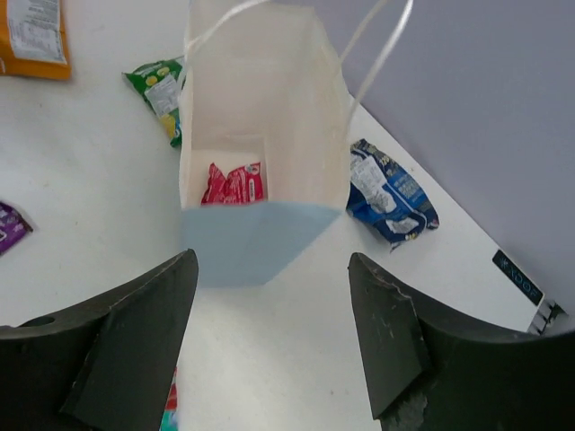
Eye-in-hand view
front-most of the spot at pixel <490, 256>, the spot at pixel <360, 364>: the spot at pixel <360, 364>
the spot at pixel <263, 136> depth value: 50cm
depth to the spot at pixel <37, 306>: 41cm
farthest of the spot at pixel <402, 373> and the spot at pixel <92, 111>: the spot at pixel <92, 111>
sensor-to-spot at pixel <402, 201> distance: 55cm
